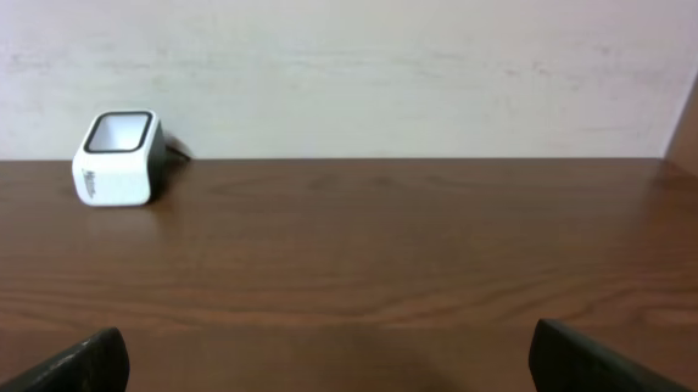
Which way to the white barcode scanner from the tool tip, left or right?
left
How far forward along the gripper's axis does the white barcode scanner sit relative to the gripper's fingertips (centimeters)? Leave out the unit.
36.7
